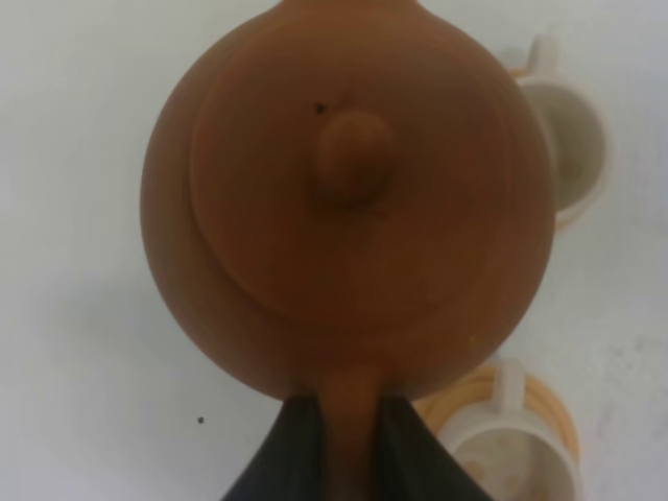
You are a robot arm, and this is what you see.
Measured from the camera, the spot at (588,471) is 25.9 centimetres away.
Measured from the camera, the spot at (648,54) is 23.9 centimetres away.
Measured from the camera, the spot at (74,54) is 28.9 centimetres away.
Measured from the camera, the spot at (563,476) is 25.2 centimetres away.
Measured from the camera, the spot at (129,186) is 29.1 centimetres away.
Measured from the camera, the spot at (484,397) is 24.9 centimetres away.
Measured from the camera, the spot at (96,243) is 29.8 centimetres away.
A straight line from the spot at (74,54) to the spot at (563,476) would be 27.5 centimetres long.
